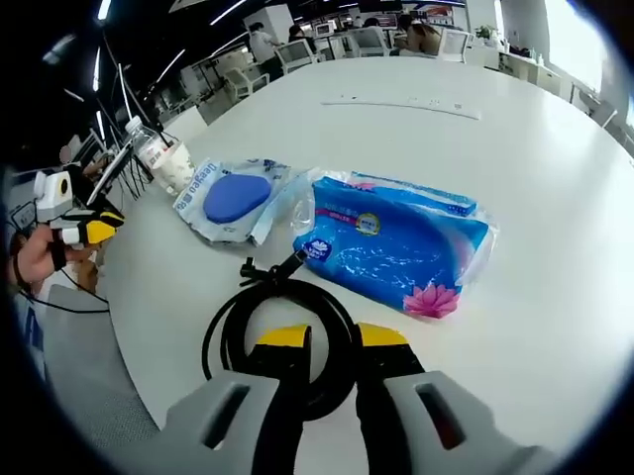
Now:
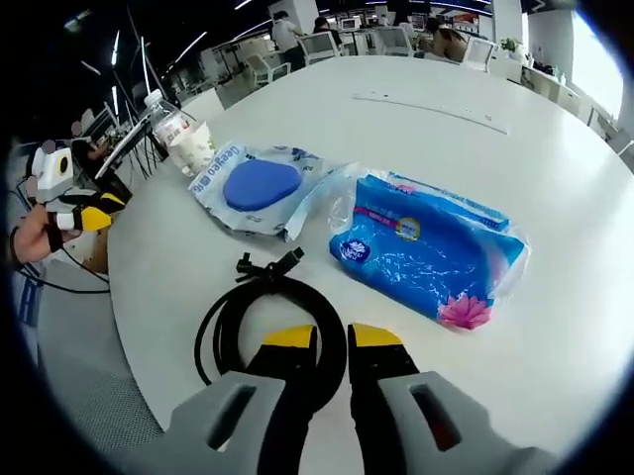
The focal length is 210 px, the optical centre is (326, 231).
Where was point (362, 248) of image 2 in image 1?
[324, 247]
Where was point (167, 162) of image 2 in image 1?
[154, 183]
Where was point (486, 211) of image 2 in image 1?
[453, 197]
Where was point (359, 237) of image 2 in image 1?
[321, 237]
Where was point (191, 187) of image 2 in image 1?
[175, 205]
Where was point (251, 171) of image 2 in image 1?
[227, 185]
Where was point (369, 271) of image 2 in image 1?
[331, 268]
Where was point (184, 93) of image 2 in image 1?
[168, 113]
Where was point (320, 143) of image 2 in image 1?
[290, 152]
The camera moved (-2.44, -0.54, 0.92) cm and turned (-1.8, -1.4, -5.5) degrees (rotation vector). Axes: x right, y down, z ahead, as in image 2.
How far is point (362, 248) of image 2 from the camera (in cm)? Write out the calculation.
In image 1: (324, 247)
Lens distortion: small
Corrected for the turn = (324, 247) rotated by (1.8, 1.4, 5.5) degrees = (328, 240)
Shift in x = 328 - 362 = -34 px
Pixels from centre = 328 - 326 = 2 px
Depth = (focal length × move right - pixels from centre × move ahead) / shift = (210 × (-2.44) - 2 × 0.92) / (-34) = (-512.4 - 1.84) / (-34) = -514.24 / (-34) = 15.1 cm
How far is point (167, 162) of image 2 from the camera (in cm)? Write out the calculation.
In image 1: (154, 183)
Lens distortion: too large to triangulate
Estimated depth ≈ 42.2 cm
